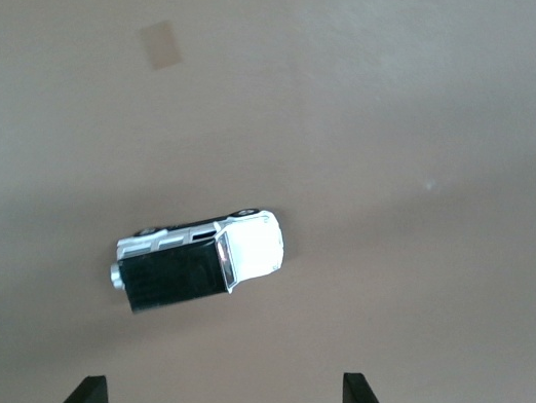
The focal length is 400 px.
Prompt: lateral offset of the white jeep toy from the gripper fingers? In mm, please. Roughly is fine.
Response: Left 27mm.

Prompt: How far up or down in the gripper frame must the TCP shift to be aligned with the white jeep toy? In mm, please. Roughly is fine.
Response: Up 29mm.

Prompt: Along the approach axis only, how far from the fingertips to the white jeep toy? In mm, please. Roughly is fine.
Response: About 125mm.

